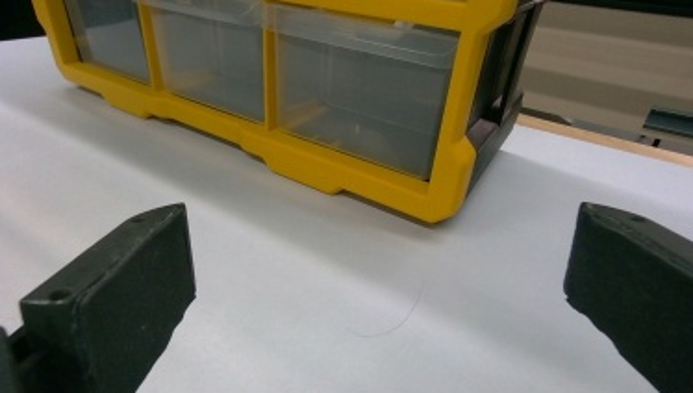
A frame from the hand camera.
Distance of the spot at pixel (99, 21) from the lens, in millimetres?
Approx. 333 millimetres
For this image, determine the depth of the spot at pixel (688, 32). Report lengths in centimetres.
Approx. 94.9 centimetres
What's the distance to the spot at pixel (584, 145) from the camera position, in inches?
Approx. 13.6 inches
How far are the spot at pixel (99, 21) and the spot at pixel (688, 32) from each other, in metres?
Approx. 1.214 metres
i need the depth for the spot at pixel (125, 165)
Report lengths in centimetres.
Approx. 26.8 centimetres
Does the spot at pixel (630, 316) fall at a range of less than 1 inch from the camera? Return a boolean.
False
